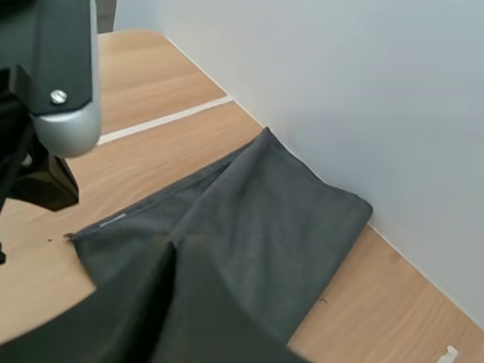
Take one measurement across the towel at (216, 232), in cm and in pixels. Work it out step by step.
Physical size ~ 21.3 cm
Edges: (159, 191), (315, 303)
Apparent size = sqrt((315 - 159)**2 + (303 - 191)**2) = 192 px
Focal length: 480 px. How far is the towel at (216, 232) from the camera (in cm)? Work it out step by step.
Distance = focal length * physical size / apparent size = 480 * 21.3 / 192 = 53.2 cm
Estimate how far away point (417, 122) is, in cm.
54.6
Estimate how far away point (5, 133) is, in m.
0.223
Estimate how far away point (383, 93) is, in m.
0.569
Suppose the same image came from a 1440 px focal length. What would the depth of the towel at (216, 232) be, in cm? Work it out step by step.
Distance = focal length * physical size / apparent size = 1440 * 21.3 / 192 = 159.8 cm
